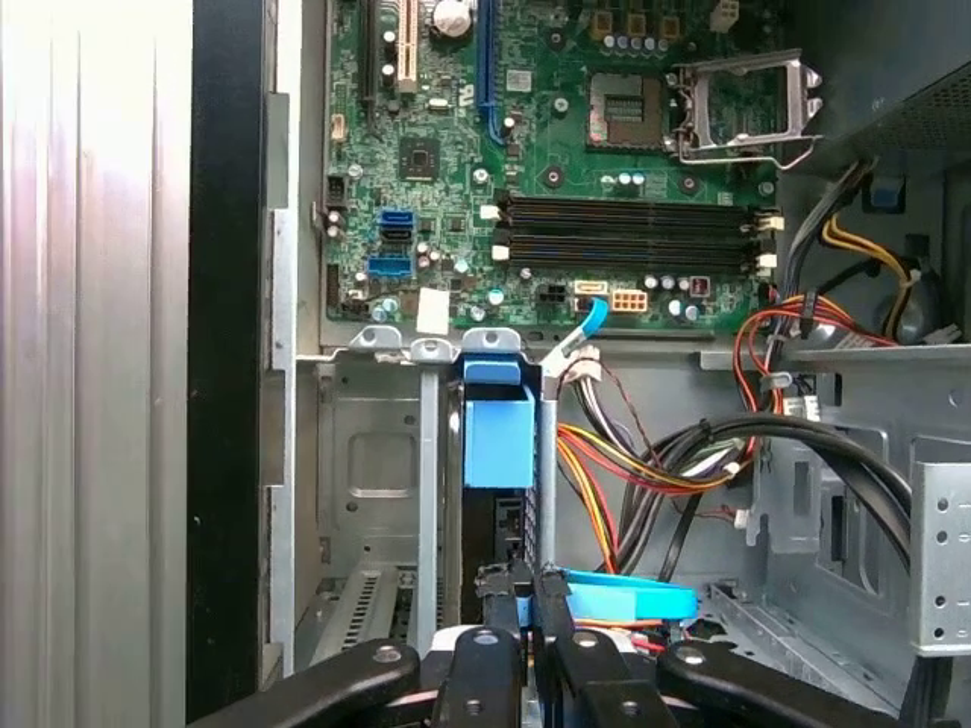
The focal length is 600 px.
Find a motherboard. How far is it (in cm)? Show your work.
Location: (537, 158)
Endpoints: (326, 166), (777, 166)
Size in the image = 777 − 326 = 451 px
Actual size ≈ 24.3 cm
Distance from the camera = focal length × actual size / size in the image = 600 × 24.3 / 451 = 32.3 cm
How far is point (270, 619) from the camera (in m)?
0.165
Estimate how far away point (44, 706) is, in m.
0.318
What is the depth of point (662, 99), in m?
0.324
